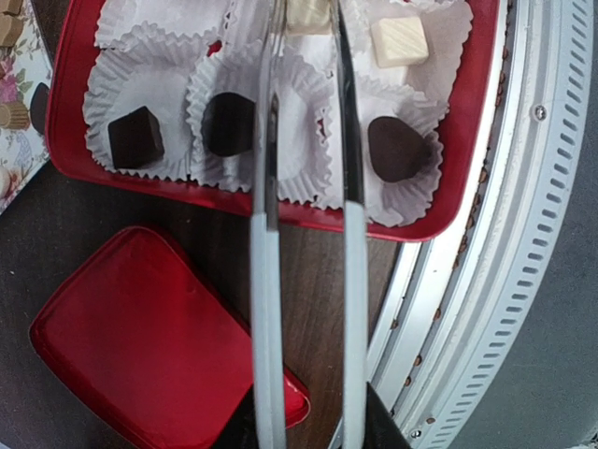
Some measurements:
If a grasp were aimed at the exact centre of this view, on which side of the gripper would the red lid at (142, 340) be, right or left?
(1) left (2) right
(1)
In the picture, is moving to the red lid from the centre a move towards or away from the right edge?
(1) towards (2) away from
(2)
